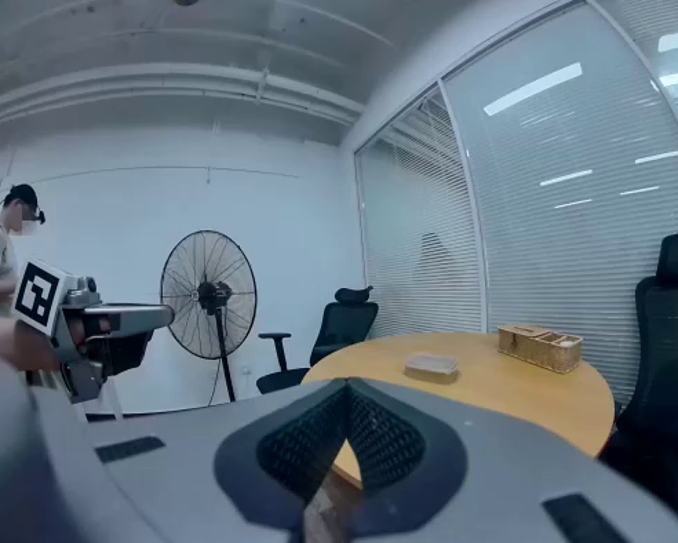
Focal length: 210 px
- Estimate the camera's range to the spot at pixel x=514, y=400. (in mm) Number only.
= 381
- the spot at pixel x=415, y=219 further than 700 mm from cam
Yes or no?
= yes
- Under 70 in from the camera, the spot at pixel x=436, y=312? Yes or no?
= yes
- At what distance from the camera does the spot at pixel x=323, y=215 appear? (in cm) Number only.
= 206.1
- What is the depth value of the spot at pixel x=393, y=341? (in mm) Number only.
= 1066
